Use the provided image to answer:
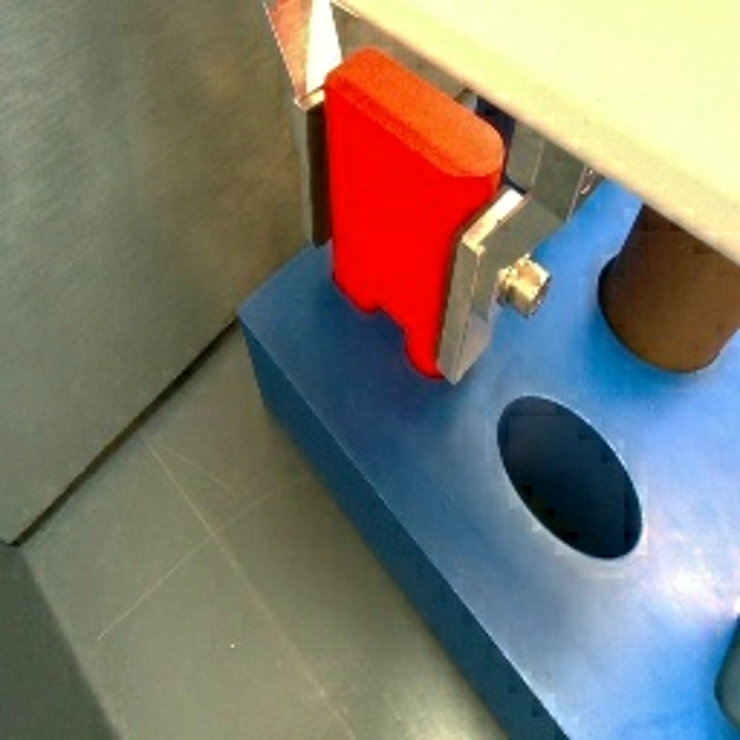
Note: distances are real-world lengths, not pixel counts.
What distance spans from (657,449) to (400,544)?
0.082 m

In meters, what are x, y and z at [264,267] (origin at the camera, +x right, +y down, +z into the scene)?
(-0.048, -0.039, 0.223)

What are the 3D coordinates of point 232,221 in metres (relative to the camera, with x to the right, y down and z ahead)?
(-0.061, -0.054, 0.214)

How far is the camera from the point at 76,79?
178mm

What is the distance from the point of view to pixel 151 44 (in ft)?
0.629

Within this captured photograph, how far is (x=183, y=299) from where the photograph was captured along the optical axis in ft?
0.666

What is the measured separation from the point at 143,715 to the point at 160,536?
47 millimetres

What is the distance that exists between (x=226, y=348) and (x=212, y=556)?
7.6cm

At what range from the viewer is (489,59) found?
6.9 centimetres

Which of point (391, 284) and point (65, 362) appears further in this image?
point (65, 362)

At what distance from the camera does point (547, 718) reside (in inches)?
4.39

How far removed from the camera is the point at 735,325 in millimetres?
132

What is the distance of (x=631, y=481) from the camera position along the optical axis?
0.436 ft

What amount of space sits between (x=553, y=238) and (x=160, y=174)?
0.166m

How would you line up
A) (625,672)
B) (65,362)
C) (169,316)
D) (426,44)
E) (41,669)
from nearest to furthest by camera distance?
1. (426,44)
2. (625,672)
3. (41,669)
4. (65,362)
5. (169,316)

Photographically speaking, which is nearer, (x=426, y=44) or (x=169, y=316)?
(x=426, y=44)

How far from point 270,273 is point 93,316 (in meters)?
0.079

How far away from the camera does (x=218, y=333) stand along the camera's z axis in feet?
0.700

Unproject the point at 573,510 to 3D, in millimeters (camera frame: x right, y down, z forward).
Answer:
(78, 38, 166)

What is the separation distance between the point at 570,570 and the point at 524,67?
0.100m

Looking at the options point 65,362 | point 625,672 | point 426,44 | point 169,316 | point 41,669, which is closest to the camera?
point 426,44

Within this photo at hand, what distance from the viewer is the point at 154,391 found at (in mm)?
199

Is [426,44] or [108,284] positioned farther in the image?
[108,284]
